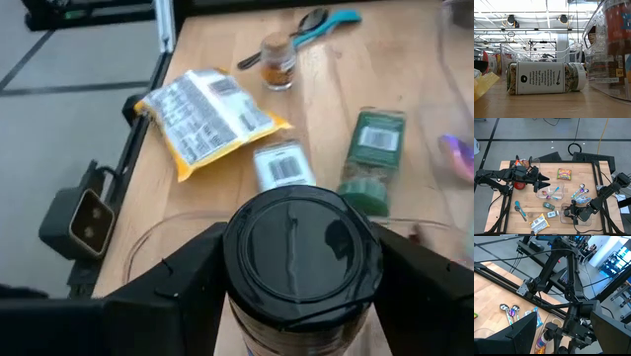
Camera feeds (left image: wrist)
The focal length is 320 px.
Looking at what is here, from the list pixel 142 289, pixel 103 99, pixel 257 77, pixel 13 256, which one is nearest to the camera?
pixel 142 289

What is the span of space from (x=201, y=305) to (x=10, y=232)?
1.652 meters

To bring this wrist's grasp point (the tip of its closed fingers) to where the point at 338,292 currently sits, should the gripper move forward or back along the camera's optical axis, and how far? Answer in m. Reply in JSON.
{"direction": "back", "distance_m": 0.033}

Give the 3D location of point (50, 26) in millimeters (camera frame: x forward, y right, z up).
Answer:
(584, -326, 267)

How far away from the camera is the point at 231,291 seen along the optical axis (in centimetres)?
8.1

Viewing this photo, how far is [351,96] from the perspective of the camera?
0.366 m

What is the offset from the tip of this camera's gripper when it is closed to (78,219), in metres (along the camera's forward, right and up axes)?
(0.145, -0.140, -0.013)

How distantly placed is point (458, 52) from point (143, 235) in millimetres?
440

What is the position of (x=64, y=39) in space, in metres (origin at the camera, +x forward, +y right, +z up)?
(2.507, -1.298, 1.043)

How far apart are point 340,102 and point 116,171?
262 mm

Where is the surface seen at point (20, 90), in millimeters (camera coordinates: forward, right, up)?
(2128, -1374, 557)

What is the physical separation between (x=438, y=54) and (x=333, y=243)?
0.429 meters

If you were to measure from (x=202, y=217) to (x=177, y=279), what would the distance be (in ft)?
0.743

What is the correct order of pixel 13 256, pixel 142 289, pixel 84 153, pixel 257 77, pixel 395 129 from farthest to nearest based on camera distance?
pixel 84 153, pixel 13 256, pixel 257 77, pixel 395 129, pixel 142 289

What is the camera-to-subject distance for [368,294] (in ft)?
0.240

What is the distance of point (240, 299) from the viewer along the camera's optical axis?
0.078 meters

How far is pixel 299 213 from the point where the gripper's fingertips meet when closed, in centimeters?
2.0

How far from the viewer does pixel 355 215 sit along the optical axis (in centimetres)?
8.7

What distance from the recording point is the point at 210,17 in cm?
54.3

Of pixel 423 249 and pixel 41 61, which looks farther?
pixel 41 61

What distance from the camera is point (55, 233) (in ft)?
0.794

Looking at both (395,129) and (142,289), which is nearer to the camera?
(142,289)

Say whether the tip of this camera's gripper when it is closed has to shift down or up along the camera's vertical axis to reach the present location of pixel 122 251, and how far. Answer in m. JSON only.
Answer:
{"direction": "down", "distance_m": 0.044}

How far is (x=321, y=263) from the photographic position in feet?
0.260

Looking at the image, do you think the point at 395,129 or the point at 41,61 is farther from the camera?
the point at 41,61

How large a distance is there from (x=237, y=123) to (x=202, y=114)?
3.6 cm

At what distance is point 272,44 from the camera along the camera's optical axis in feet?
1.168
